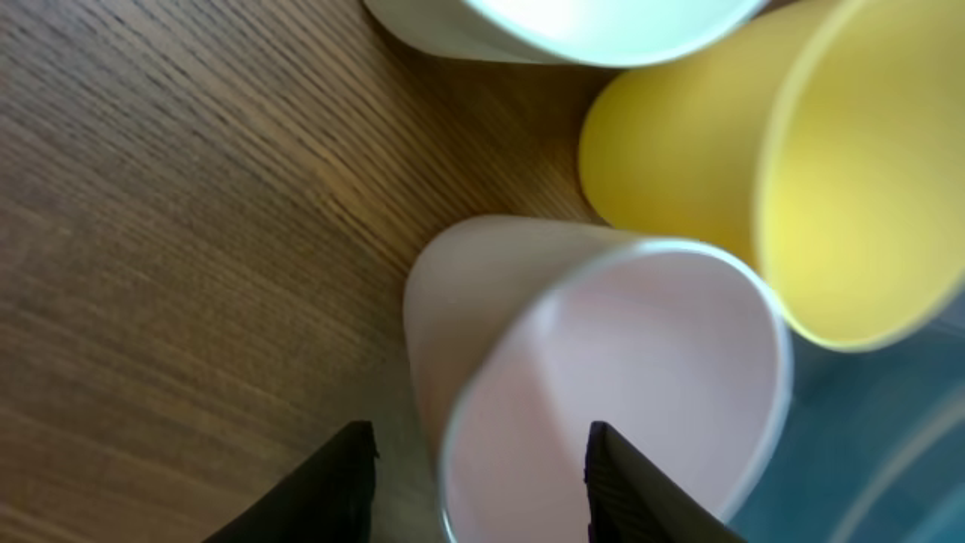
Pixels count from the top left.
Operator: How far do the fingertips need to slide left or right to match up with the yellow cup? A rough figure will do. Use a full sentence.
Robot: The side offset from the fingertips to the yellow cup works out to 5 centimetres right.
Operator: Find the gripper-frame vertical offset from the pointing axis to the yellow cup. A rough figure will do. Use a full sentence.
Robot: For the arm to point straight at the yellow cup, its up/down shift in the gripper's own frame is 5 centimetres up.
